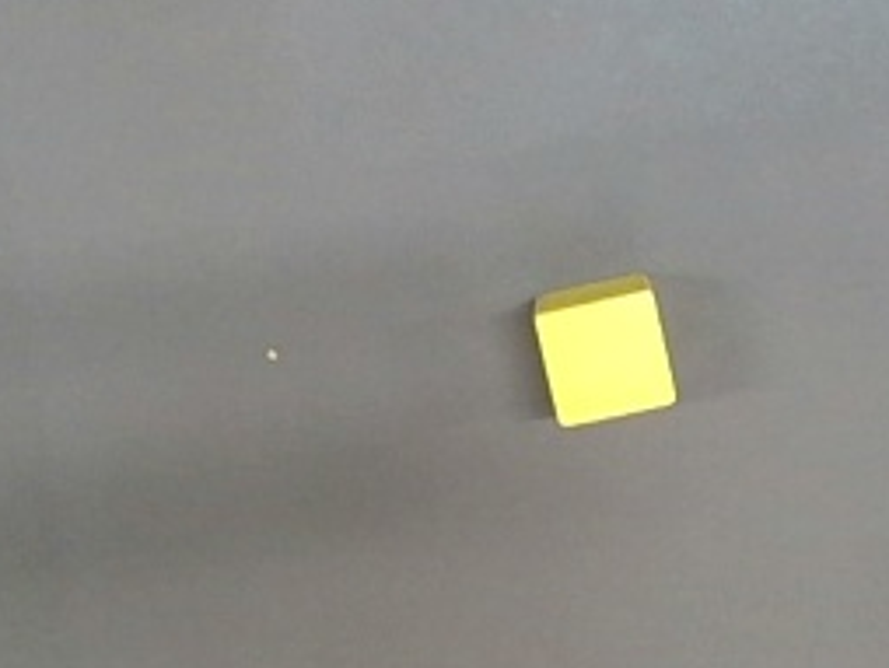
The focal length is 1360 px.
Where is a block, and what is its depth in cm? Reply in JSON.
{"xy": [603, 344], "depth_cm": 55.8}
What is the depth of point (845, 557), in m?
0.613
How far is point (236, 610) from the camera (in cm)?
62.7
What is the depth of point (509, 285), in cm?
60.0
